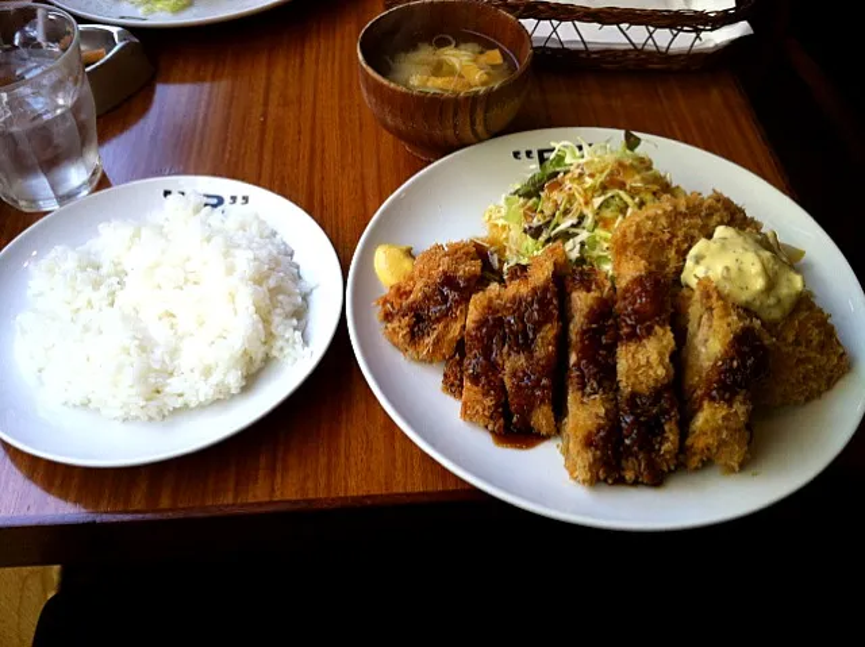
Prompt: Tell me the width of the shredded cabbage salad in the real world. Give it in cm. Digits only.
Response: 9.5

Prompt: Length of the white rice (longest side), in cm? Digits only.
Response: 13.7

